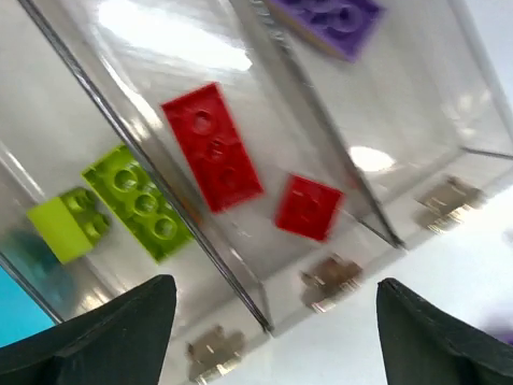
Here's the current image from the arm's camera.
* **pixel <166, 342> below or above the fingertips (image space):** below
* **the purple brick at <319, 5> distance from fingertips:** 140 millimeters
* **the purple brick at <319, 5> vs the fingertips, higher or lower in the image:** higher
